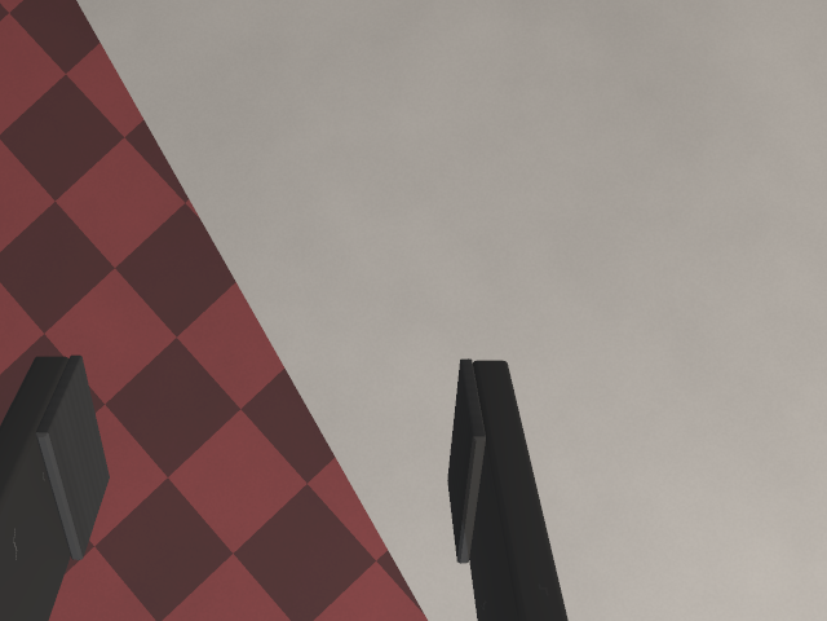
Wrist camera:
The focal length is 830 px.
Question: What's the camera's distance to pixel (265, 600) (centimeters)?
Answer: 22.5

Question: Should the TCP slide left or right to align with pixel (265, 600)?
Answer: left

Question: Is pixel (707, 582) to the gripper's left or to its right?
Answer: right

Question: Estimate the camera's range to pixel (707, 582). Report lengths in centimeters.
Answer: 21.5

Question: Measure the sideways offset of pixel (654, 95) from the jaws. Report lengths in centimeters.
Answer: right 9.4

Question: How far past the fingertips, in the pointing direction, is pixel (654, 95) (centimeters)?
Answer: 14.4

